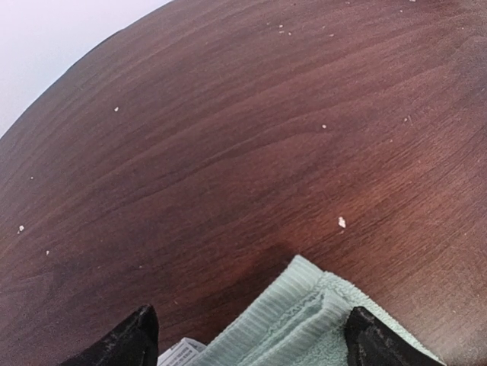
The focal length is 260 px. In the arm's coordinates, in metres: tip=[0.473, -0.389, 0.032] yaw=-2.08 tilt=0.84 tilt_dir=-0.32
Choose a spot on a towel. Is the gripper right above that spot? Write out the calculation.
Towel: pixel (291, 327)
Spot straight below the gripper: (257, 321)
Error right in the picture: about 0.015 m
Error up in the picture: about -0.002 m
Picture right, in the arm's axes = (cos(yaw), sin(yaw)) = (cos(-2.08), sin(-2.08)) = (-0.487, -0.873)
Picture up, in the arm's axes = (-sin(yaw), cos(yaw)) = (0.873, -0.487)
Move = error right * picture right + error up * picture up = 0.015 * (-0.487, -0.873) + (-0.002) * (0.873, -0.487) = (-0.009, -0.012) m
New position = tip + move = (0.473, -0.389) + (-0.009, -0.012) = (0.464, -0.401) m
Distance to move = sqrt((-0.009)^2 + (-0.012)^2) = 0.015 m
Lined up (within 0.02 m)? 0.015 < 0.02, so yes
